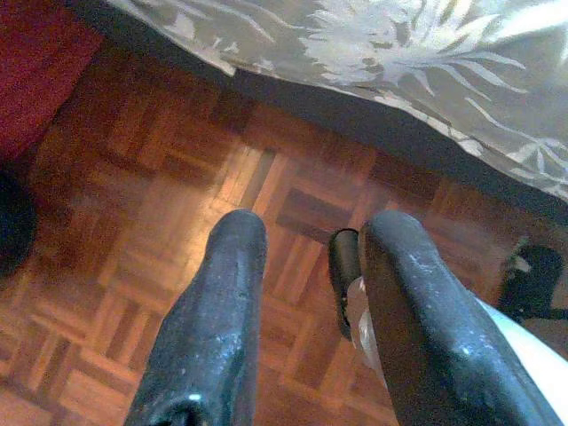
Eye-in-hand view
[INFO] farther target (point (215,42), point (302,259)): point (302,259)
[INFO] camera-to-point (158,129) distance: 72.1 cm
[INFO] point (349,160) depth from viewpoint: 68.6 cm
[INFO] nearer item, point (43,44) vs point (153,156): point (43,44)
